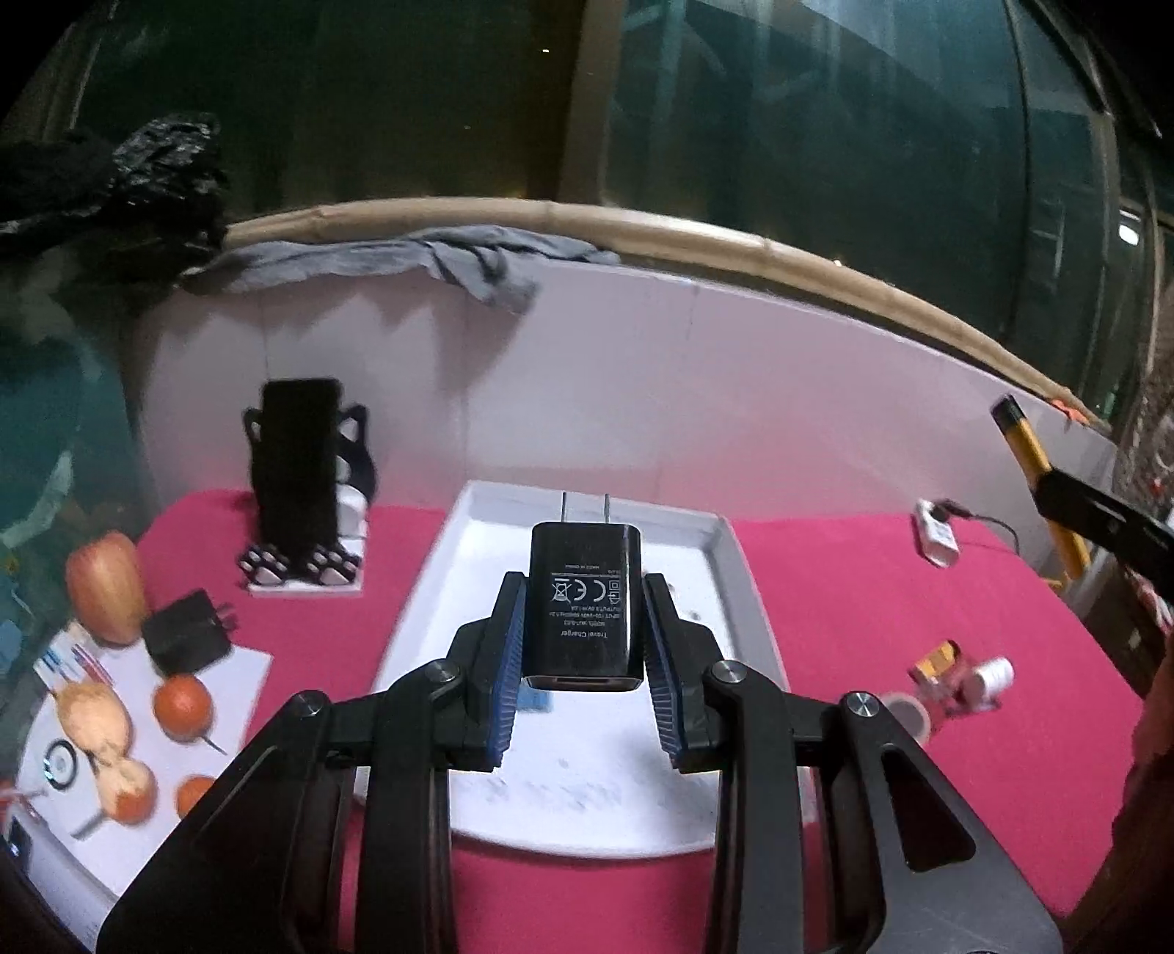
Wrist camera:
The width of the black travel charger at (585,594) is 2.8cm.
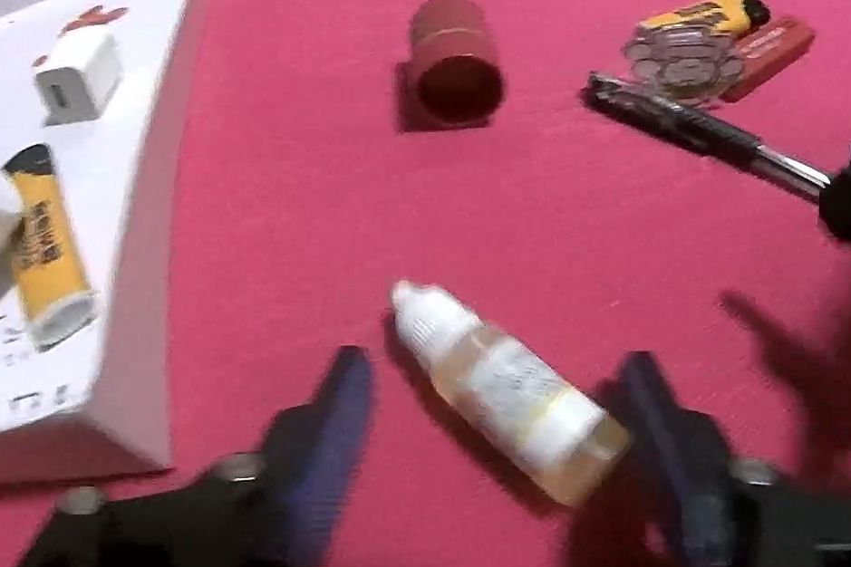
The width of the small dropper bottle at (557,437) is 2.0cm.
